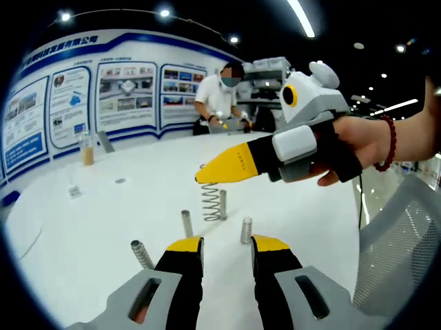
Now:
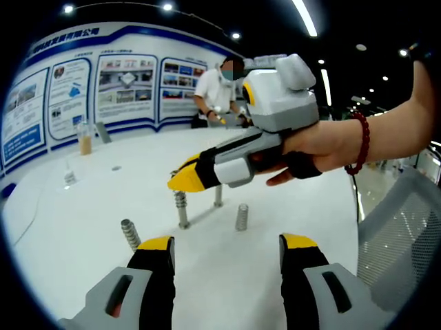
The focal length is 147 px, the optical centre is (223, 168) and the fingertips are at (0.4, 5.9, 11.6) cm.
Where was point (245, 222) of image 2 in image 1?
[249, 236]
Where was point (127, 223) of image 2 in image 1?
[137, 244]
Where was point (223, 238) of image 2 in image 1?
[228, 251]
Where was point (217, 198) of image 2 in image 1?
[222, 211]
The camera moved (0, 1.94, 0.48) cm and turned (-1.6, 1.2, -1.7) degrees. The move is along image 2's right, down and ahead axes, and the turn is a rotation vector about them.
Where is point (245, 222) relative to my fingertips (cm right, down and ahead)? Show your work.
Match in image 1: (249, 236)
Lens distortion: too large to triangulate
Depth by eye ≈ 20.7 cm
Right of the camera ≈ 3.2 cm
Down from the camera ≈ 8.1 cm
From the fingertips = (right, down, depth) − fingertips = (3.2, 8.1, 20.7) − (0.4, 5.9, 11.6) = (2.8, 2.2, 9.1) cm
Would the fingertips close on that exact spot? no
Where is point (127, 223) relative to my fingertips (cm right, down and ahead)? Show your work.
Match in image 1: (137, 244)
Lens distortion: too large to triangulate
Depth by eye ≈ 12.1 cm
Right of the camera ≈ -10.0 cm
Down from the camera ≈ 5.7 cm
From the fingertips = (right, down, depth) − fingertips = (-10.0, 5.7, 12.1) − (0.4, 5.9, 11.6) = (-10.4, -0.2, 0.5) cm
Would the fingertips close on that exact spot? no
